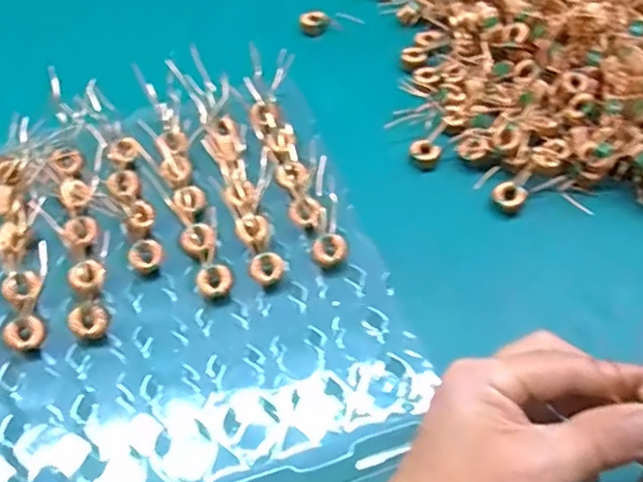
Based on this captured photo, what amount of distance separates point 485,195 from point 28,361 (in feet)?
1.03

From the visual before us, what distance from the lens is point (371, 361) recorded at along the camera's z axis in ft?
1.15

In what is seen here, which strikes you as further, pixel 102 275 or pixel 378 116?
pixel 378 116

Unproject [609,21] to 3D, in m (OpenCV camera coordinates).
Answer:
(0.206, -0.157, 0.436)

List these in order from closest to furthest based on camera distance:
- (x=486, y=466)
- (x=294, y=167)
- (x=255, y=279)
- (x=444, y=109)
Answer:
(x=486, y=466) < (x=255, y=279) < (x=294, y=167) < (x=444, y=109)

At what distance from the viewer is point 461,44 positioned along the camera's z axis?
1.585 feet

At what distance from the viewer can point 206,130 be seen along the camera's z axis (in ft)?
1.38

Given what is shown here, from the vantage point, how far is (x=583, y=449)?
25.1 cm

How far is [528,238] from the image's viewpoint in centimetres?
41.5

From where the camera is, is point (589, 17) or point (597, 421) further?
point (589, 17)

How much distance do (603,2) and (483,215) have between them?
0.18m

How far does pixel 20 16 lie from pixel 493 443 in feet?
4.04

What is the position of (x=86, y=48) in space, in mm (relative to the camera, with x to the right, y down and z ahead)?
(-487, -398, 1227)

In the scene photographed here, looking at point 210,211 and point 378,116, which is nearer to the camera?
point 210,211

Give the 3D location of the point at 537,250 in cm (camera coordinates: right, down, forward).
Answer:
(14.7, 0.6, 41.3)

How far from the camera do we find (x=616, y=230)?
41.0 cm

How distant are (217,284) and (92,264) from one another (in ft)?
0.26

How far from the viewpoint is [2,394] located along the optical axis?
0.33 metres

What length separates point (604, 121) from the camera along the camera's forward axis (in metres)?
0.43

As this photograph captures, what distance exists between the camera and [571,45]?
454mm

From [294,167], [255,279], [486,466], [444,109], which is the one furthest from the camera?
[444,109]

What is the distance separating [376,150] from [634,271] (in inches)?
7.50

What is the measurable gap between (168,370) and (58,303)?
0.257 ft
